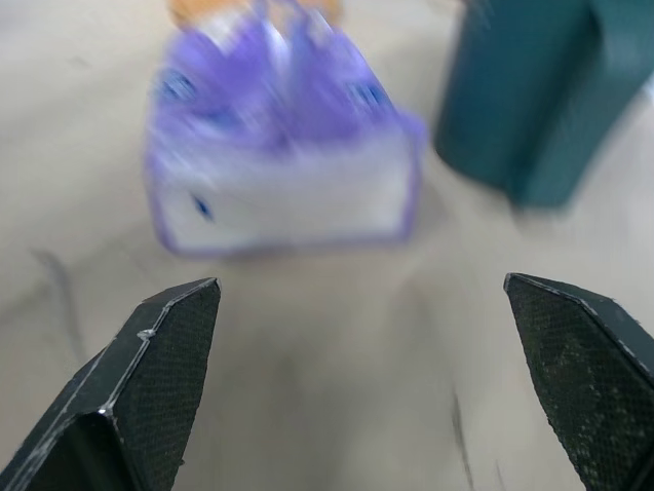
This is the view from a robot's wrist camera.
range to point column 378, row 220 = 5.9 inches.
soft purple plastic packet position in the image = column 279, row 153
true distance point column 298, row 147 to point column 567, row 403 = 3.9 inches.
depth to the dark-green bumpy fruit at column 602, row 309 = Dark-green bumpy fruit not visible.
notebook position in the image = Not in this picture.
